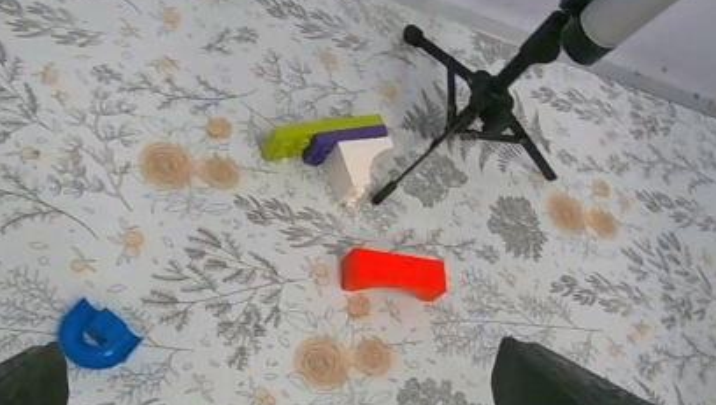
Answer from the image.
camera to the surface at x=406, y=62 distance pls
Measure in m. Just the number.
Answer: 0.699
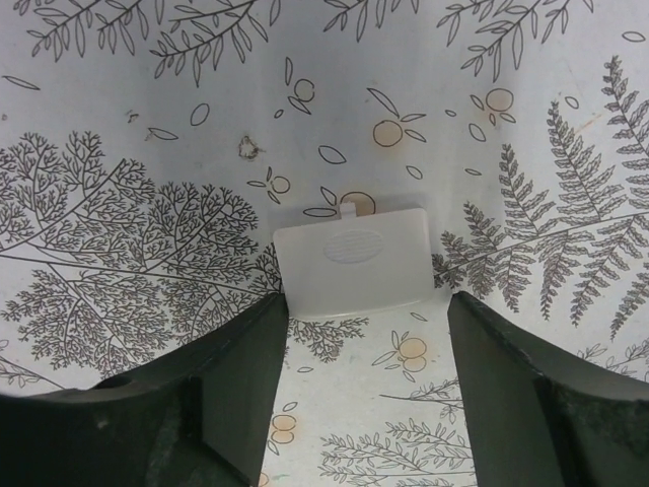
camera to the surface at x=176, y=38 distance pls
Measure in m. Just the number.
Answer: 0.120
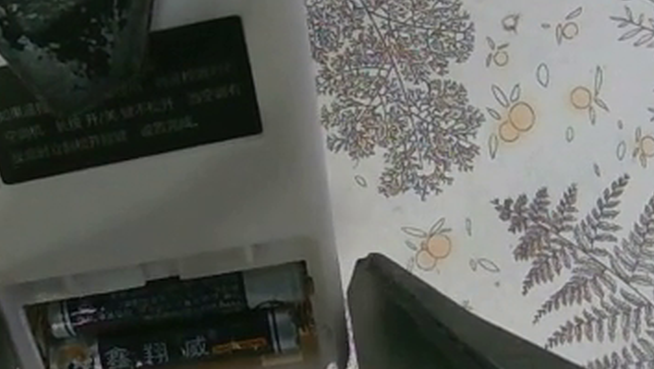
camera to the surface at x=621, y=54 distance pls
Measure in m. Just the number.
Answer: 0.333
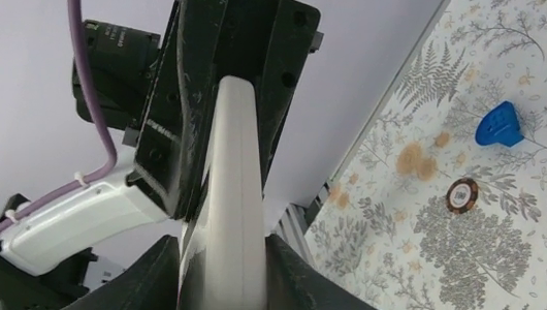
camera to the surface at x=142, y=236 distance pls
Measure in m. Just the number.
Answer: 0.838
